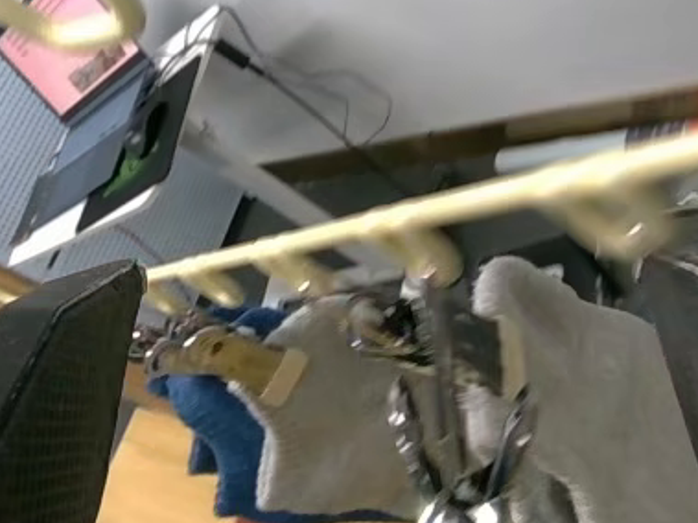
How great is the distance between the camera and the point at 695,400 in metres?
0.094

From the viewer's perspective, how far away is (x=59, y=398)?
0.245 ft

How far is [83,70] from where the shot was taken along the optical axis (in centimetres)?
138.2

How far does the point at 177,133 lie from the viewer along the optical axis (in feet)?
3.476

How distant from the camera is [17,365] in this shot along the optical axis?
0.069 m
